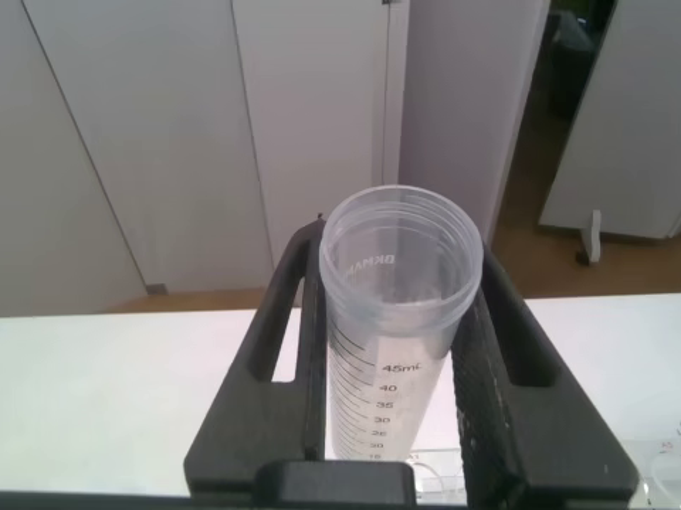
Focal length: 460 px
**Question:** depth from camera for pixel 159,31
Roughly is fine.
**Answer:** Approx. 93 cm.

**Question:** How far does pixel 632,323 lie from the point of view of this shot? Roughly is fine.
**Answer:** Approx. 40 cm.

**Question:** Camera distance of pixel 205,233? Roughly is fine.
**Answer:** Approx. 128 cm.

**Question:** Which is the far one, pixel 375,128 or pixel 7,51?
**Answer:** Pixel 7,51.

